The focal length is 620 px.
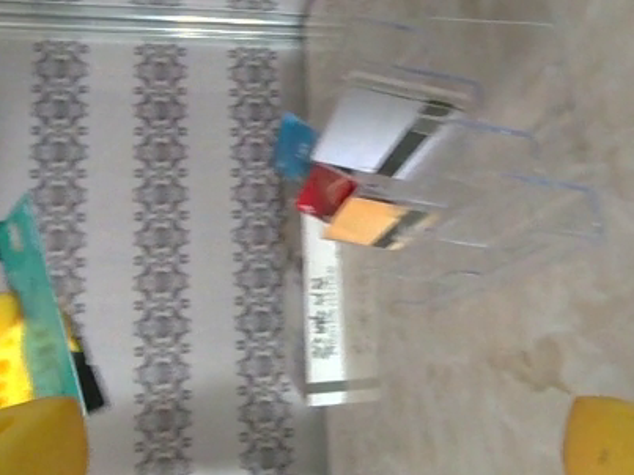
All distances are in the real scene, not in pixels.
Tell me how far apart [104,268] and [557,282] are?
2.170 ft

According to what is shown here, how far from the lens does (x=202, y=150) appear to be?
2.837 ft

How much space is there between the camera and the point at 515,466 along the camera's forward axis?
0.335 m

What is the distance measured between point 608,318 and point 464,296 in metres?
0.133

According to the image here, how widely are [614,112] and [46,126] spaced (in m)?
0.762

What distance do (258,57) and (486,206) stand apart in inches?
24.77

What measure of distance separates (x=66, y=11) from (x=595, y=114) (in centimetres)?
76.8

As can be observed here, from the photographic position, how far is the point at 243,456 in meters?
0.831

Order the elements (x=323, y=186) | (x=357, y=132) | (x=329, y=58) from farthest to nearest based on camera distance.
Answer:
(x=329, y=58) > (x=323, y=186) > (x=357, y=132)

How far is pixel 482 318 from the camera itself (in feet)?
1.200

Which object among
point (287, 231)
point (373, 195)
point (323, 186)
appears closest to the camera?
point (373, 195)

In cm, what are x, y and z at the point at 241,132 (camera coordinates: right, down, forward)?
(-10.8, -15.0, 88.0)

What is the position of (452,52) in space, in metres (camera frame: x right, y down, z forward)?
(0.086, -0.118, 0.387)

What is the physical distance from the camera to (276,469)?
0.837m

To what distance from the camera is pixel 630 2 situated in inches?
9.05

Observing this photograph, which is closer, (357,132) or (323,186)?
(357,132)

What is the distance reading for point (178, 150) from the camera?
85.8 centimetres

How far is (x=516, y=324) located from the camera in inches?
12.90

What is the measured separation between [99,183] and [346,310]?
1.286ft

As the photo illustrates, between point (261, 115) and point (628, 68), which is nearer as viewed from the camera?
point (628, 68)

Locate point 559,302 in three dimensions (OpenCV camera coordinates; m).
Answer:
(0.112, 0.030, 0.288)

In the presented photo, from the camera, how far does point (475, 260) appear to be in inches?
14.40
